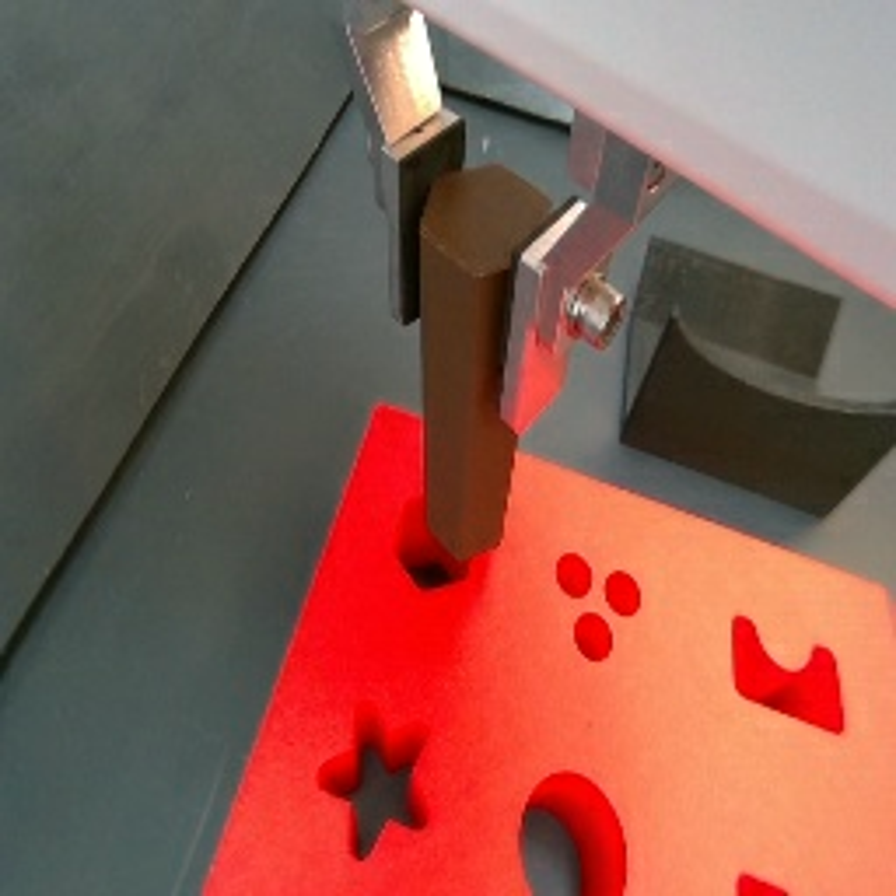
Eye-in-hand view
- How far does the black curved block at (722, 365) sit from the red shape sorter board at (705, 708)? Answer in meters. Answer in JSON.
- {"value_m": 0.13}
